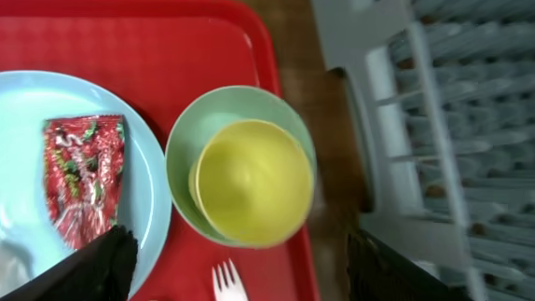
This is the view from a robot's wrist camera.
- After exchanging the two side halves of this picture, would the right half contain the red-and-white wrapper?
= yes
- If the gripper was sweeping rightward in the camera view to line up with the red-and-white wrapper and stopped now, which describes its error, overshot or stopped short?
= overshot
